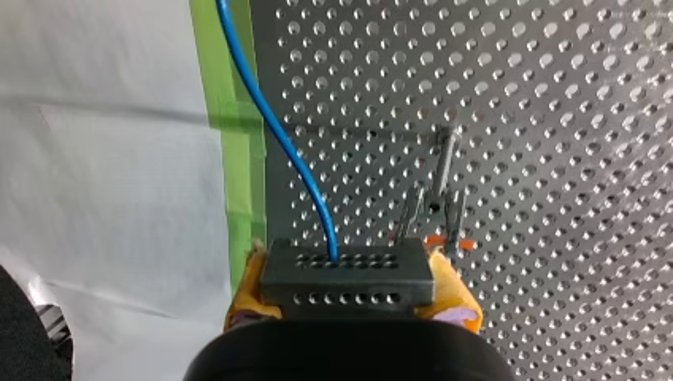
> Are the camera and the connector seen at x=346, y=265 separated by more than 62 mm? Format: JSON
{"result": true}
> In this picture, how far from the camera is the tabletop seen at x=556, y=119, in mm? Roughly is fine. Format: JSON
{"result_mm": 339}
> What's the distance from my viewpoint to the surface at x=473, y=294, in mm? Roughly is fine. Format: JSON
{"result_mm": 420}
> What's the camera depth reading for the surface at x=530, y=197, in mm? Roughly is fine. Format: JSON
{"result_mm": 368}
